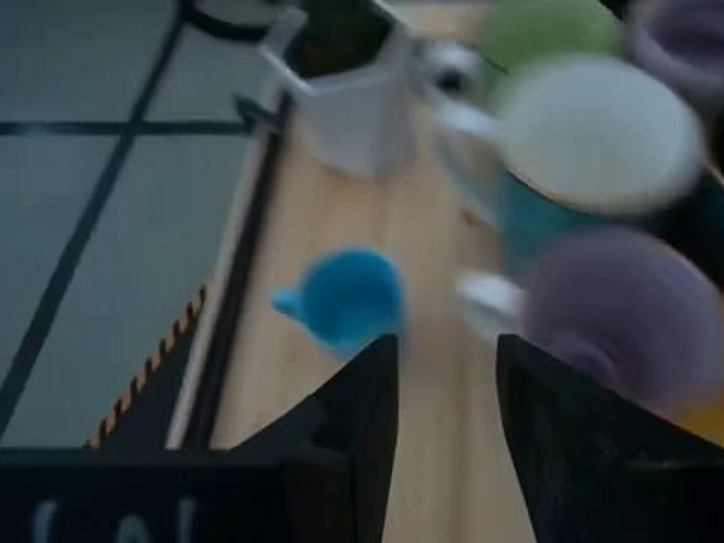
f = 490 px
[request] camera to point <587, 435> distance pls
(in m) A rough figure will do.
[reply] Around 0.06m.
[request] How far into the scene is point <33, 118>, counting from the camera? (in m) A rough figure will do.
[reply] Estimated at 2.09m.
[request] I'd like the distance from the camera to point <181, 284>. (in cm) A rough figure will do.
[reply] Point <181, 284> sits about 159cm away.
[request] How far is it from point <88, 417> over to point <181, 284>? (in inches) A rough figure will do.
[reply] My estimate is 18in.
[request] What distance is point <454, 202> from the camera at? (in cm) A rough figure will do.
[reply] I'd estimate 52cm.
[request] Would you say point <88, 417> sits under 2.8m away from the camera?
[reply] Yep
